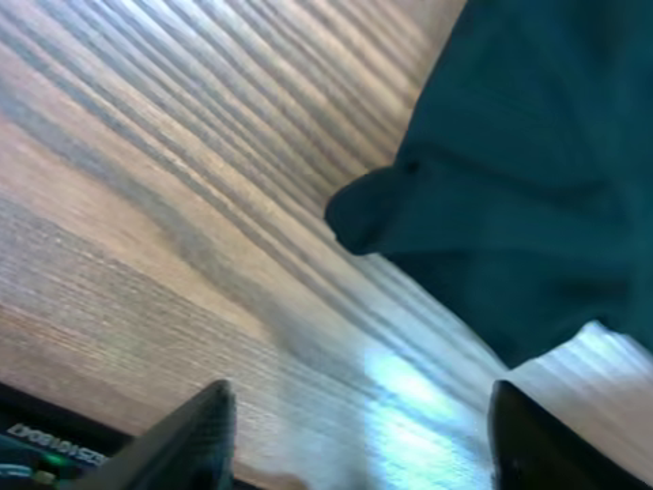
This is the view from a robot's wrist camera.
Would a 10 inches advance of the TCP along its approach vector fall short of the black fabric at (x=584, y=199)? True or false? false
Right or left: which way to slide the gripper toward the black fabric at (x=584, y=199)? right
